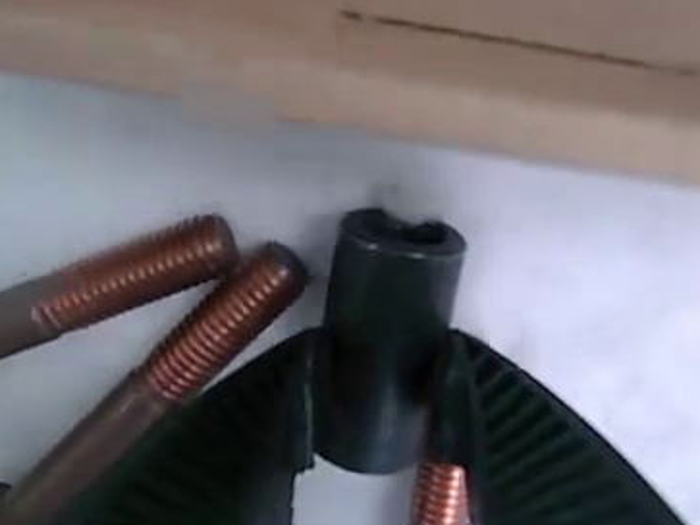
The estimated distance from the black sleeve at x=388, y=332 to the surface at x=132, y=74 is 5.3 cm.
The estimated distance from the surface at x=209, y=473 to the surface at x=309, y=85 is 4.8 cm.
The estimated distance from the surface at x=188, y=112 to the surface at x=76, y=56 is 4.2 cm.
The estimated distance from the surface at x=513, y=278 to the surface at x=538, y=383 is 1.5 cm.
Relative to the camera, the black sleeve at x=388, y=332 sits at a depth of 11.6 cm.
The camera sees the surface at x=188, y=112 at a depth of 11.8 cm.
